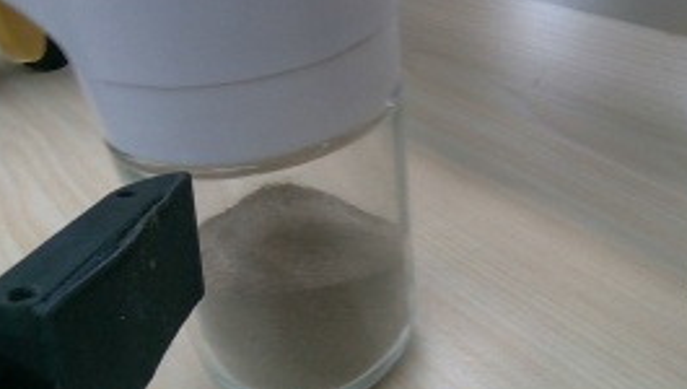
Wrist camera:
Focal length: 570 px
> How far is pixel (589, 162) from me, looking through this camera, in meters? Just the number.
0.305
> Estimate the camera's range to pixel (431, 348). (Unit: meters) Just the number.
0.224
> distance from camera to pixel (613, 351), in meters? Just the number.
0.211
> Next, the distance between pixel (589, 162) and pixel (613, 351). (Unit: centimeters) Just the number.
12.7
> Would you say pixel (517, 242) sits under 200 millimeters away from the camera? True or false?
false
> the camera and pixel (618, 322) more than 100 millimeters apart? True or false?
true
